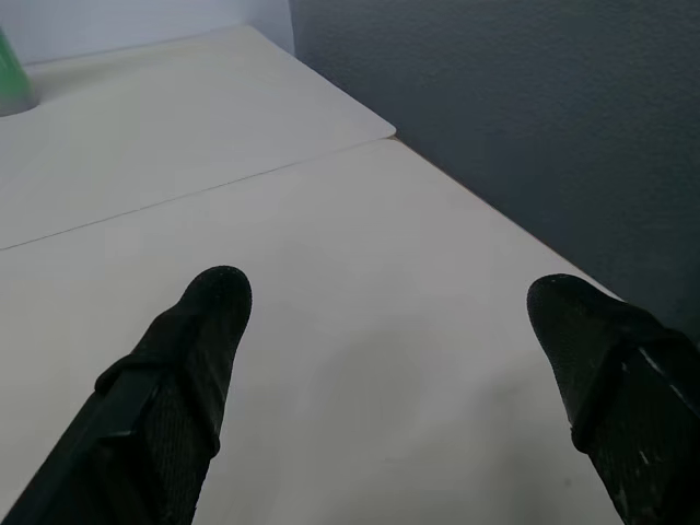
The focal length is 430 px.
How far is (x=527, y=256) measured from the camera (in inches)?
8.38

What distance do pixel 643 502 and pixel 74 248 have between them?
0.269 m

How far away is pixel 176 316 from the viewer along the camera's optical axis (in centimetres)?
7.7

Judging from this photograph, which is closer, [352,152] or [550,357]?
[550,357]

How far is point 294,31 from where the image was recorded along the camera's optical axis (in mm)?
703

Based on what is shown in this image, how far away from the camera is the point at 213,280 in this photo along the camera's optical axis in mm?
92

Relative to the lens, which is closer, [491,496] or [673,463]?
[673,463]

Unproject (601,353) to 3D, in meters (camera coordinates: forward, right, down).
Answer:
(0.073, 0.044, 0.015)

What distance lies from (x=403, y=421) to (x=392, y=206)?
0.480ft

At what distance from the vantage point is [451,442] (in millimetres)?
132

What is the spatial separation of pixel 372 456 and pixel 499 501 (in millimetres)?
37

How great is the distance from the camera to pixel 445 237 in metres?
0.230

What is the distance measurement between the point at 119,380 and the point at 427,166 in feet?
0.864

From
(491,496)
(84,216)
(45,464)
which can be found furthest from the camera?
(84,216)

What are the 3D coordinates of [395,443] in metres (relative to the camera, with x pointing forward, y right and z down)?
(0.134, 0.017, 0.056)

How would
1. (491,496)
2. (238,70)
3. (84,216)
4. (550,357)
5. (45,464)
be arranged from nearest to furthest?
(45,464)
(550,357)
(491,496)
(84,216)
(238,70)

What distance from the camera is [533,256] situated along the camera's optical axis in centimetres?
21.3

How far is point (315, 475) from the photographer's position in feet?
0.409

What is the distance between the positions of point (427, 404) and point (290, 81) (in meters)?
0.389

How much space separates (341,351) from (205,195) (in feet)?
0.547

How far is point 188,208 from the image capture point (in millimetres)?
269

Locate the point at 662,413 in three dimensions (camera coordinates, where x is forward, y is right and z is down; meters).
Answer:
(0.061, 0.046, 0.021)

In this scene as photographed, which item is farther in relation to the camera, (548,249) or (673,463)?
(548,249)
